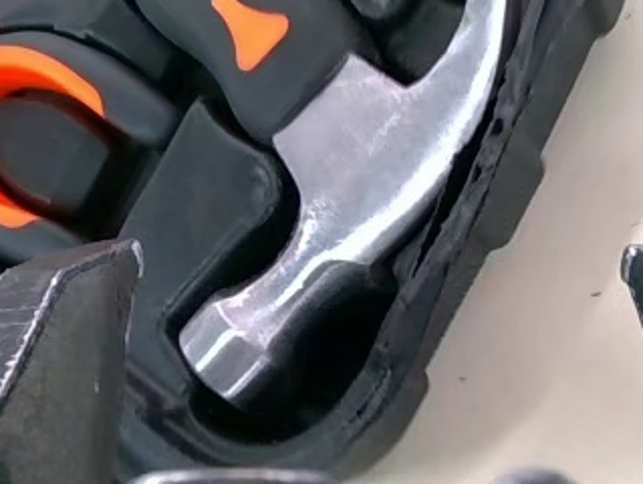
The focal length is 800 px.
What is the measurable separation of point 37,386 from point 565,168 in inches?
4.31

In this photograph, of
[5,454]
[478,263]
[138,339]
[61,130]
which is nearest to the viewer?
[5,454]

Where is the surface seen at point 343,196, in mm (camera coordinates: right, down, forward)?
(4, -8, 143)

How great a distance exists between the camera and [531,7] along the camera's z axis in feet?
0.409

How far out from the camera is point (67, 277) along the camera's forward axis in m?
0.081

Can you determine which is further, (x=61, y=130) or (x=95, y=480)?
(x=61, y=130)

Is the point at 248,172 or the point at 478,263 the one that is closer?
the point at 478,263

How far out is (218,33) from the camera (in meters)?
0.166

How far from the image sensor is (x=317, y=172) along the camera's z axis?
0.148 m

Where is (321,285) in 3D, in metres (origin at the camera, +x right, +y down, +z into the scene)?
(0.000, 0.007, 0.141)

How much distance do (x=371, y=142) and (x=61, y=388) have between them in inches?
3.26

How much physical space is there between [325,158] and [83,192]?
6.9 centimetres

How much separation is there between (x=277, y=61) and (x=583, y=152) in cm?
6.1

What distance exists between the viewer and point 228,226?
15.5cm

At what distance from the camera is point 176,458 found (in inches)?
5.54

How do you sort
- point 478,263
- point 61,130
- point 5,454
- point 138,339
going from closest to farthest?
point 5,454 → point 478,263 → point 138,339 → point 61,130

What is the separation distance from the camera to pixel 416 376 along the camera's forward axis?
0.123m

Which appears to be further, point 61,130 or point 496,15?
point 61,130

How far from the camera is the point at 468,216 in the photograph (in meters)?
0.124

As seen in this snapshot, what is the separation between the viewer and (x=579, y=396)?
134 millimetres

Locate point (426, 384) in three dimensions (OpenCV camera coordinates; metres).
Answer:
(0.017, 0.022, 0.126)
